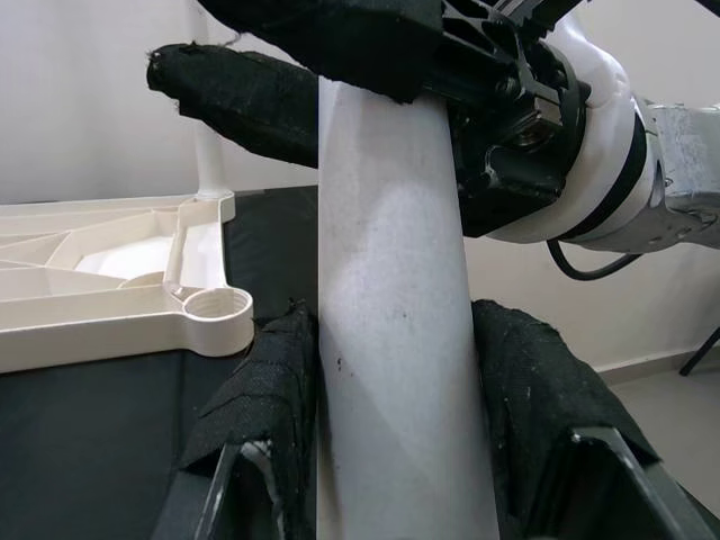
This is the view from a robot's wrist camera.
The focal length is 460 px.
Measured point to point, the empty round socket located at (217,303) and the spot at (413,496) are 14 inches apart.
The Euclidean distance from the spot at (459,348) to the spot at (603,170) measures 3 inches.
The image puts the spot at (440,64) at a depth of 4 inches.
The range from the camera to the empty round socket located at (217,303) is 16 inches.
